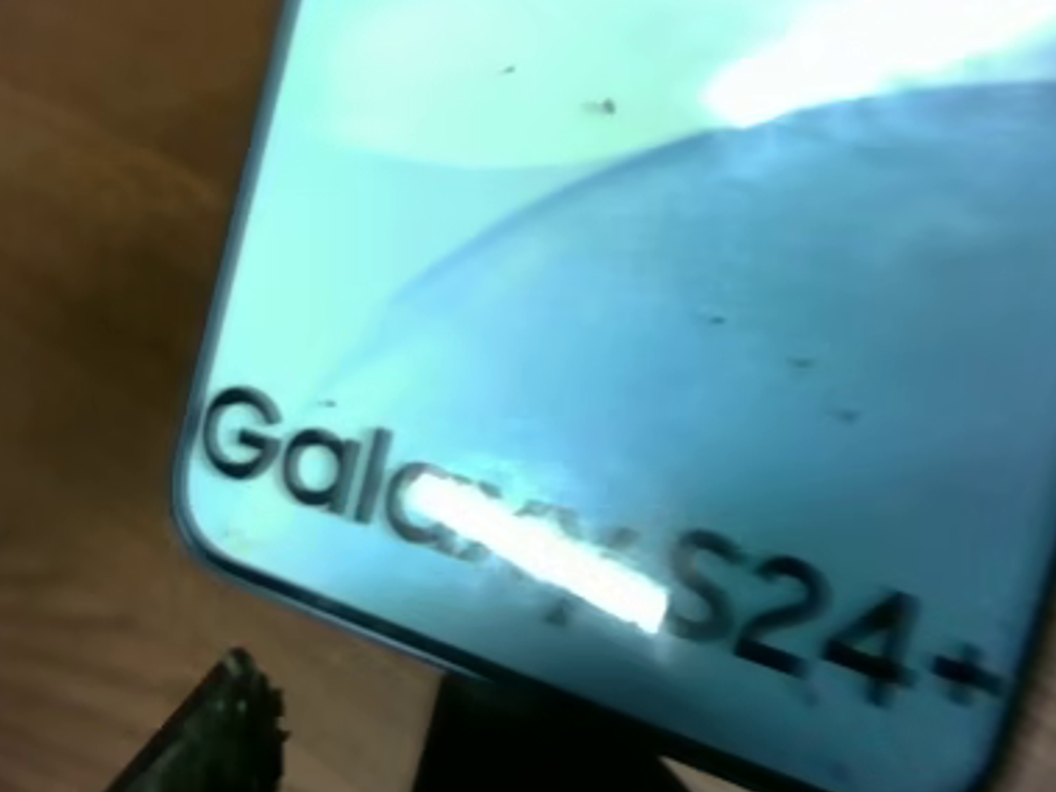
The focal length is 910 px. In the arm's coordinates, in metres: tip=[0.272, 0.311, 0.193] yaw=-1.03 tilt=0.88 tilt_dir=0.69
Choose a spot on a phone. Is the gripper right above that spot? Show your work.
Phone: pixel (728, 160)
Going straight down, the gripper lands at: (418, 710)
Error right in the image ≈ 0.031 m
Error up in the image ≈ 0.036 m
Image right, in the arm's axes = (cos(yaw), sin(yaw)) = (cos(-1.03), sin(-1.03)) = (0.515, -0.857)
Image up, in the arm's axes = (-sin(yaw), cos(yaw)) = (0.857, 0.515)
Move = error right · image right + error up · image up = 0.031 · (0.515, -0.857) + 0.036 · (0.857, 0.515) = (0.047, -0.008) m
New position = tip + move = (0.272, 0.311) + (0.047, -0.008) = (0.319, 0.303) m
Length of the move = √(0.047² + (-0.008)²) = 0.048 m
Lined up (within 0.02 m)? 0.048 ≥ 0.02, so no
